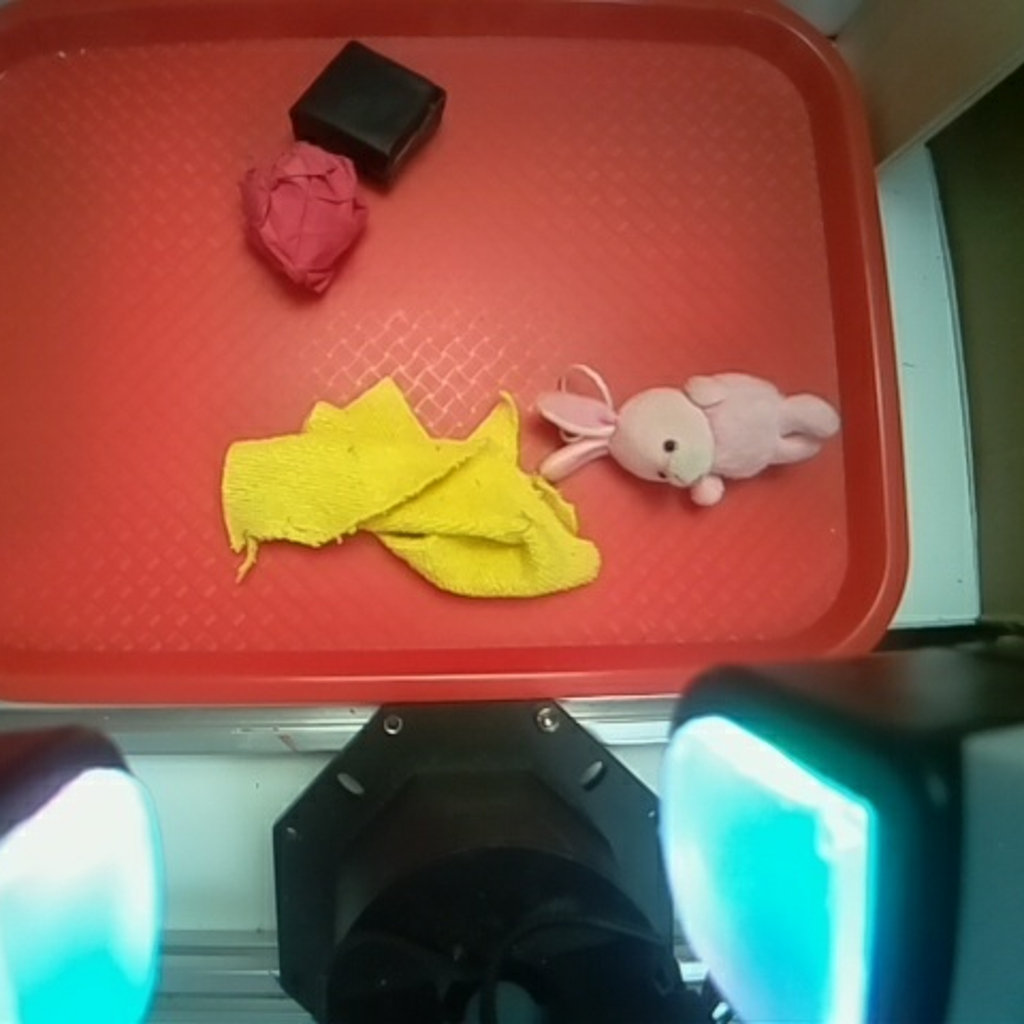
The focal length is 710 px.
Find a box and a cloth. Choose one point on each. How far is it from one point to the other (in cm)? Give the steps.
Box: at (370, 109), depth ≈ 27.1 cm
Cloth: at (408, 504), depth ≈ 27.3 cm
Difference in the image plane ≈ 15.6 cm
Depth difference = 27.3 - 27.1 = 0.2 cm
Straight-line distance = √(difference in the image plane² + depth difference²) = √(15.6² + 0.2²) = 15.6 cm
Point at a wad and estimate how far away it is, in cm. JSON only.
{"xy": [306, 208], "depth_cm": 27.1}
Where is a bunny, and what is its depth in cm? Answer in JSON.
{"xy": [694, 427], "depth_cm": 26.5}
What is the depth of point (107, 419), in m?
0.288
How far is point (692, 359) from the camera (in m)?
0.294
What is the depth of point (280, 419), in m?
0.289
